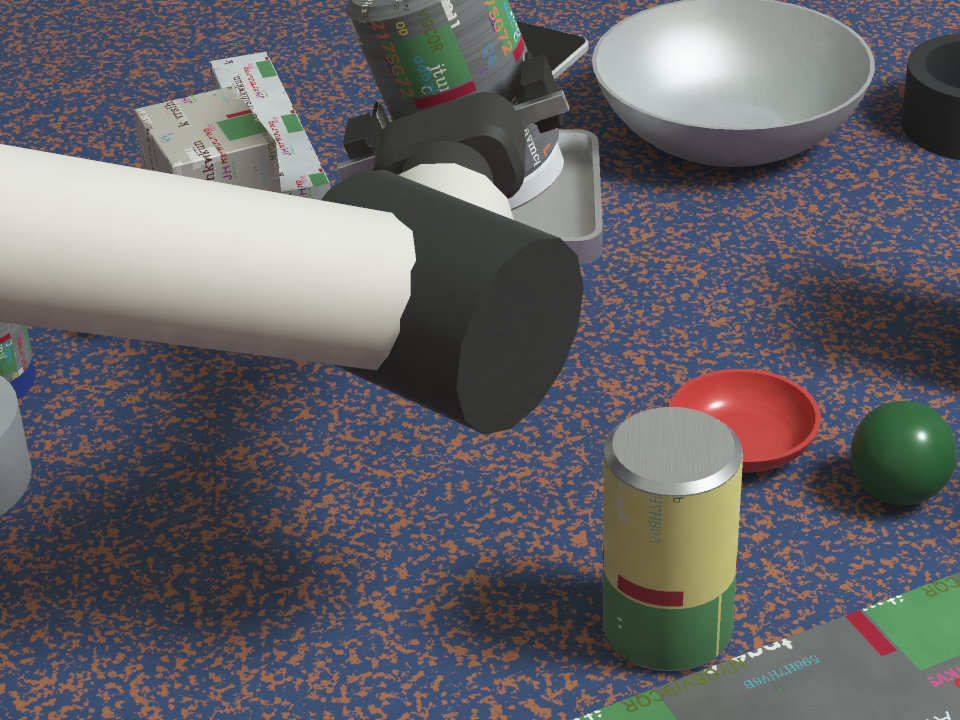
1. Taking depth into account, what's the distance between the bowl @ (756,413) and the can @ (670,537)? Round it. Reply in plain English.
approx 23 cm
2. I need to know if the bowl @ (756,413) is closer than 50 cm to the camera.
no
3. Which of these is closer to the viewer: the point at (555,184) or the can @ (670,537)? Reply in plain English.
The can @ (670,537), it seems.
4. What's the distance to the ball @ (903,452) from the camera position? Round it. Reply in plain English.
Somewhere near 108 cm.
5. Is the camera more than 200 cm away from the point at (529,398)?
no
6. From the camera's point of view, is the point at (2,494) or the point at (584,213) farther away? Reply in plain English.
the point at (584,213)
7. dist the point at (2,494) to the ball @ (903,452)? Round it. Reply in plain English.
Approximately 49 cm.
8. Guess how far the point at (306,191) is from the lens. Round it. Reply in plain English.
Close to 133 cm.
